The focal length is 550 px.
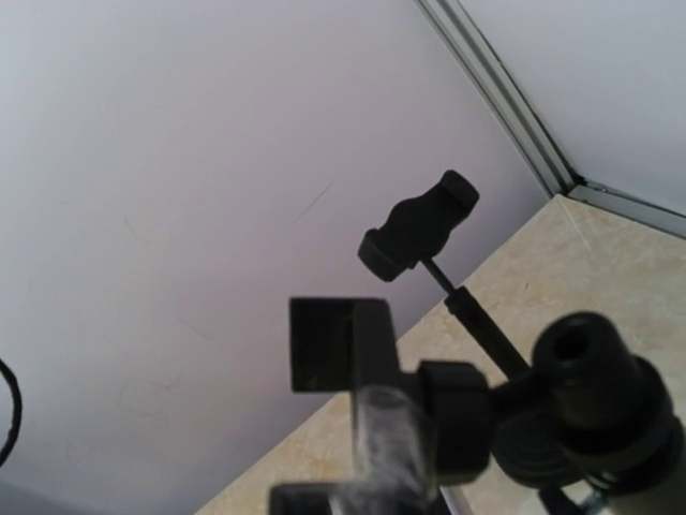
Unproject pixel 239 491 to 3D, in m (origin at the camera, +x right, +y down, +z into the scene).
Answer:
(-0.116, 0.276, 0.612)

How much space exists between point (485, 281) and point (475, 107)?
204 millimetres

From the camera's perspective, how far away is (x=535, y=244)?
1.913 ft

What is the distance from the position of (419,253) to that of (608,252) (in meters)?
0.291

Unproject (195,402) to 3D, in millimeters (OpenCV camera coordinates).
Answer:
(-175, 178, 650)

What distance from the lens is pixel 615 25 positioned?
37.0 cm

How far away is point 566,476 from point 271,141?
1.403ft

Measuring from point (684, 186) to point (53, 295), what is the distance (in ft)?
2.143

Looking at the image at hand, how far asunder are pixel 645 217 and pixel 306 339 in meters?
0.492

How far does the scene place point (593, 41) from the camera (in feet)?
1.347

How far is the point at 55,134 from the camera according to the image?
1.714 ft

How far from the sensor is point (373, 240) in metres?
0.290

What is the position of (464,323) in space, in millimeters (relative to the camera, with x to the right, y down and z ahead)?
(81, 42, 344)

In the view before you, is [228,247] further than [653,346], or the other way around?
[228,247]

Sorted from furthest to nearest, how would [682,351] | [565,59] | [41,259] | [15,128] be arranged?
[41,259]
[15,128]
[565,59]
[682,351]

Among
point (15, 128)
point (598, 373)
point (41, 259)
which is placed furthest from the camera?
point (41, 259)

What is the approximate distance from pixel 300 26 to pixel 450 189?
1.059ft

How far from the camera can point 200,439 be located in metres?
0.667

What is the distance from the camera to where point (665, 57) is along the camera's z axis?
0.348 m

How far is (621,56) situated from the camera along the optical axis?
392mm

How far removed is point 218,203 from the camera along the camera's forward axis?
585 mm

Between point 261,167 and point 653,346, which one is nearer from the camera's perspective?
point 653,346

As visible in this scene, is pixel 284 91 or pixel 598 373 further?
pixel 284 91
